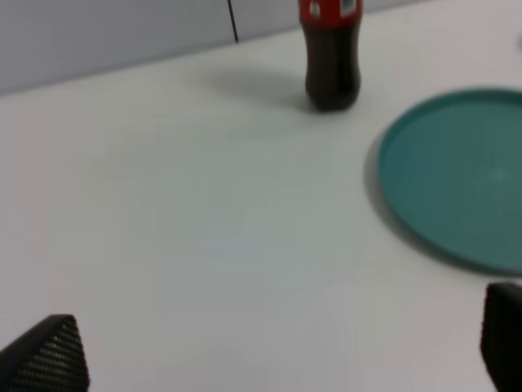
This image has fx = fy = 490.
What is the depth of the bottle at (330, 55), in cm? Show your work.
True size ~ 5.2 cm
Edges: (307, 55), (357, 55)
Size in pixels = 357 - 307 = 50 px
Distance = focal length * true size / size in pixels = 490 * 5.2 / 50 = 51.0 cm
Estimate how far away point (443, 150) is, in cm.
49.6
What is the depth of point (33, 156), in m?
0.587
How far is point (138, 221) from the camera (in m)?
0.496
